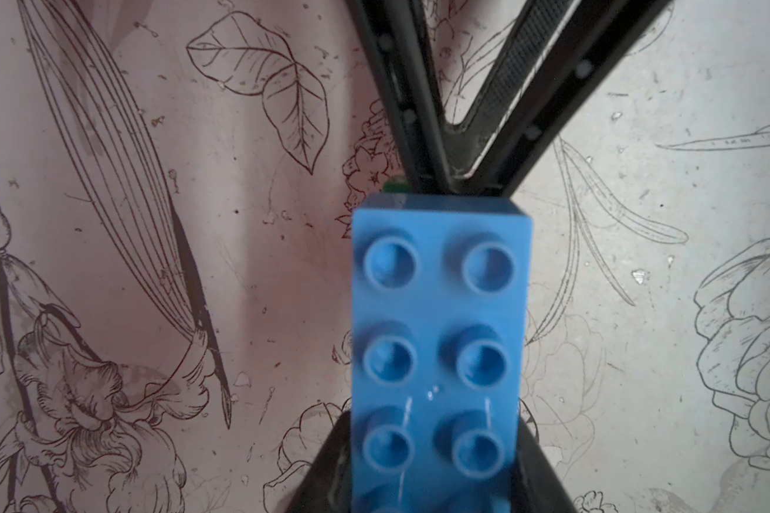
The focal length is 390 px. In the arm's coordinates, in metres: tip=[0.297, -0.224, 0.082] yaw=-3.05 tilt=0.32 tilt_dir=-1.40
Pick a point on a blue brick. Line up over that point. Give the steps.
Blue brick: pixel (440, 374)
Spot straight below the gripper: (433, 436)
Error right in the image ≈ 0.001 m
Error up in the image ≈ 0.024 m
Image right, in the arm's axes = (cos(yaw), sin(yaw)) = (cos(-3.05), sin(-3.05)) = (-0.996, -0.091)
Image up, in the arm's axes = (-sin(yaw), cos(yaw)) = (0.091, -0.996)
Move = error right × image right + error up × image up = 0.001 × (-0.996, -0.091) + 0.024 × (0.091, -0.996) = (0.001, -0.024) m
Goal = tip + move = (0.297, -0.224) + (0.001, -0.024) = (0.298, -0.248) m
Length of the move = √(0.001² + (-0.024)²) = 0.024 m
Lined up before moving (within 0.02 m)? 0.024 ≥ 0.02, so no
